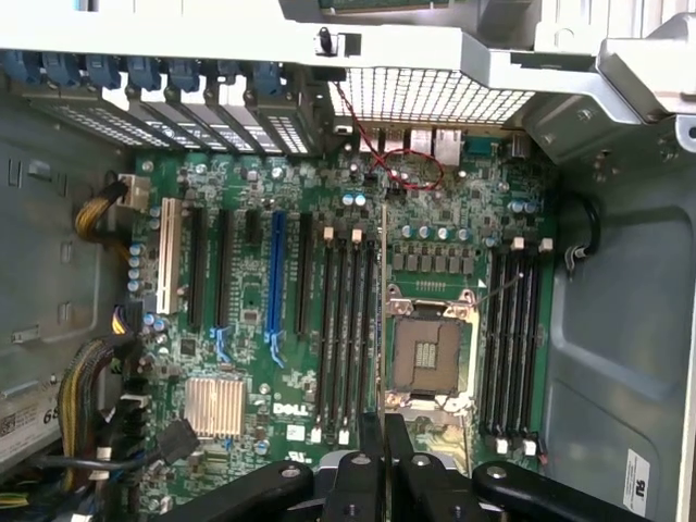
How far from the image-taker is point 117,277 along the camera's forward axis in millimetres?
325

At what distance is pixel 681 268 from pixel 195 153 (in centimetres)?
31.4

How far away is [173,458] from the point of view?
0.275 meters

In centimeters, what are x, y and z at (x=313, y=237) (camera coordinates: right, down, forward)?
(-2.5, -2.2, 32.5)

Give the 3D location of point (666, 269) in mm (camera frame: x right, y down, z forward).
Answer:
(154, 2, 204)

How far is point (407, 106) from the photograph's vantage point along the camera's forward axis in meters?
0.257

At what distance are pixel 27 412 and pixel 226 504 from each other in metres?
0.237

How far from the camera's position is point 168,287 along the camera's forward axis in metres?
0.315

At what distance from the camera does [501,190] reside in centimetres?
31.9

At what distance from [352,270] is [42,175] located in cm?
20.5

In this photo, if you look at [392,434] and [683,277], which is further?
[683,277]

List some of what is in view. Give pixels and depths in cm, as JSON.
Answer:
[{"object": "socket", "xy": [425, 352], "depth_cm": 32.3}]

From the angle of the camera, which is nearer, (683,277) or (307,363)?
(683,277)

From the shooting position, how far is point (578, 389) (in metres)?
0.278

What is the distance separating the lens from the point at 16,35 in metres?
0.174

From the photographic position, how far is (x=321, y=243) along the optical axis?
32.6 cm

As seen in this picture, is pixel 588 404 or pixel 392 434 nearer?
pixel 392 434

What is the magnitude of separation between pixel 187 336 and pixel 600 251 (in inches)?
11.71
